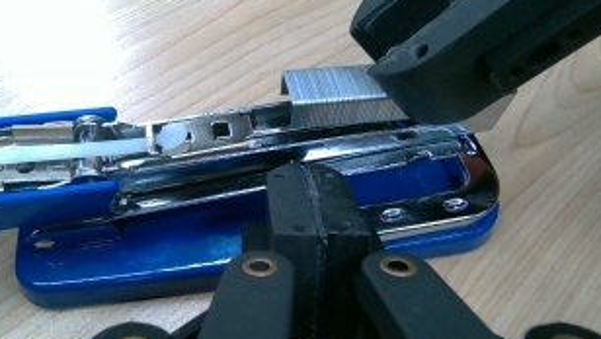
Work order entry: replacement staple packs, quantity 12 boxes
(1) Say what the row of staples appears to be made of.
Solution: The staples appear to be made of silvery metal.
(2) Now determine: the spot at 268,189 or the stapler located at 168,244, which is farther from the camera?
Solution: The stapler located at 168,244
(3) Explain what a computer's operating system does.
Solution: An operating system manages a computer's hardware and lets other programs run on it.
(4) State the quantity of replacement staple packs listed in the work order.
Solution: 12 boxes
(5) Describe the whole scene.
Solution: An open stapler with a blue base and shiny metal parts lies on a light wood-grain surface. Black gripper fingers reach in from the upper right and the bottom, with a strip of silver staples by the upper one. The upper left of the surface is brightly lit.
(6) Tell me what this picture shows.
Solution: A black gripper is holding a strip of staples over an open blue stapler on a wood-grain surface.
